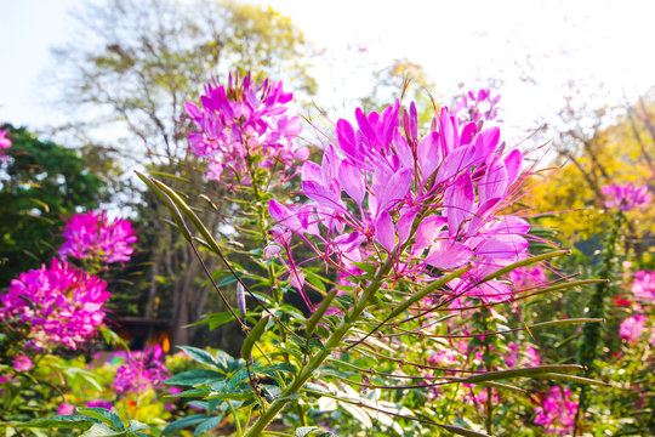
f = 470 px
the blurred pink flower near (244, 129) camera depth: 55.2 cm
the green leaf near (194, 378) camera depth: 41.0 cm
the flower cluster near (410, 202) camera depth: 29.3 cm
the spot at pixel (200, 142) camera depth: 57.4 cm
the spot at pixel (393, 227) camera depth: 27.5 cm
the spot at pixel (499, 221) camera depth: 30.5 cm
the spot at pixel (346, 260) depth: 32.6 cm
